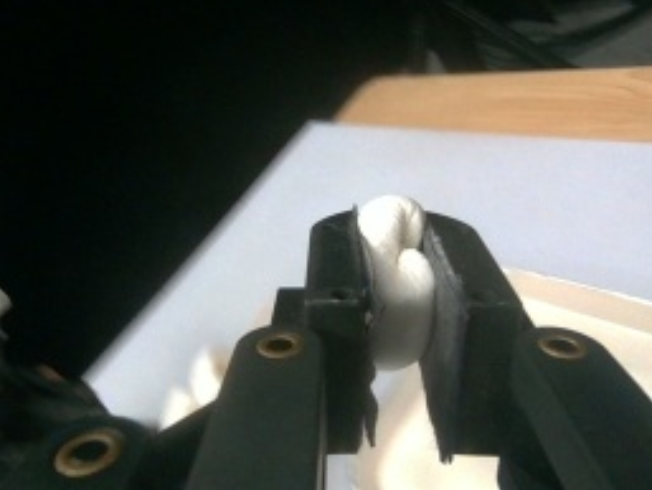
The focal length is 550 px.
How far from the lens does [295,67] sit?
2.917 feet

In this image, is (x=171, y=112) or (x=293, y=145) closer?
(x=293, y=145)

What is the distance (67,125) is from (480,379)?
27.88 inches

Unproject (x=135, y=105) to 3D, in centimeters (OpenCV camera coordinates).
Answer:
(-25.2, -18.6, 73.1)

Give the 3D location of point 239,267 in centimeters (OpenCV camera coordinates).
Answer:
(-7.8, 2.1, 50.6)

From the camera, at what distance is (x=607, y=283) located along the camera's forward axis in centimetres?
29.2

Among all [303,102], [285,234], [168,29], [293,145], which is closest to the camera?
[285,234]

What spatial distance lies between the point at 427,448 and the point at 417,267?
21.2 cm

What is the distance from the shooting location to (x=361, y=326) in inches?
3.33

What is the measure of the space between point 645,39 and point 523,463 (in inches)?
65.94

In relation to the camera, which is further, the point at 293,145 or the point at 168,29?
the point at 168,29

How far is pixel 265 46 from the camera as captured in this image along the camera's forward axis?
0.85m

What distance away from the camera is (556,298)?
294 mm

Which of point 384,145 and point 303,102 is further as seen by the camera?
point 303,102

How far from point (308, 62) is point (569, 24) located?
98.3 cm

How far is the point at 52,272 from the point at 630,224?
63.7 cm

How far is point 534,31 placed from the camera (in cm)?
156.7

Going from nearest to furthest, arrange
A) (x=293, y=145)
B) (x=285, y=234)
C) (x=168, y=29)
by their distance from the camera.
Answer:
(x=285, y=234) → (x=293, y=145) → (x=168, y=29)

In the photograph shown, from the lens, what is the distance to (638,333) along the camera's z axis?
0.26 meters

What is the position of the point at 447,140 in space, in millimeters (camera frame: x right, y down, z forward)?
(101, -87, 455)

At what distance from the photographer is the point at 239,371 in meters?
0.07

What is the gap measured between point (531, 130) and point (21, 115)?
56.7 centimetres

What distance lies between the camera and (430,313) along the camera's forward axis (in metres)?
0.10
